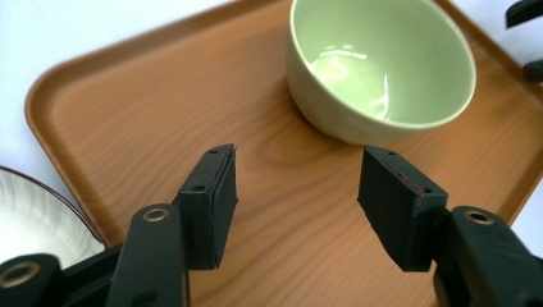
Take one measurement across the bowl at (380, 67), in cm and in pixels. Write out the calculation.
True size ~ 11.8 cm
Edges: (287, 72), (475, 72)
Size in pixels = 475 - 287 = 188 px
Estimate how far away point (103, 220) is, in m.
0.15
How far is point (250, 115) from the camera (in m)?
0.20
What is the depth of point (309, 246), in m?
0.17
